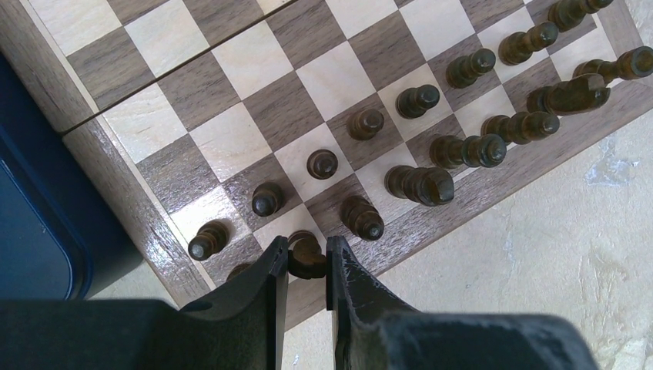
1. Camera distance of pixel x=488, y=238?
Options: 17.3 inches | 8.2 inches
8.2 inches
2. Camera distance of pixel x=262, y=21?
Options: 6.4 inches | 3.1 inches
6.4 inches
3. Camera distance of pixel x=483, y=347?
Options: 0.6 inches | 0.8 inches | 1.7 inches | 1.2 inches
1.2 inches
